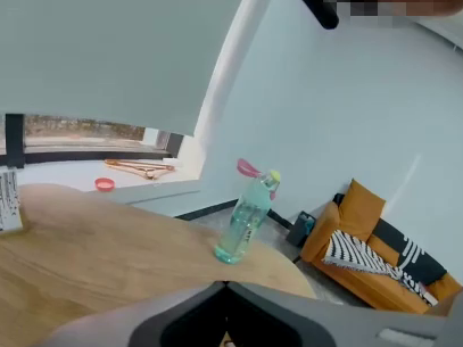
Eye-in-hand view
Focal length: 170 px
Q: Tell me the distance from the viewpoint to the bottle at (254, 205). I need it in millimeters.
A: It's about 375 millimeters away.
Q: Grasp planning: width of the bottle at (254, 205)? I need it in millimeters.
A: Close to 72 millimeters.
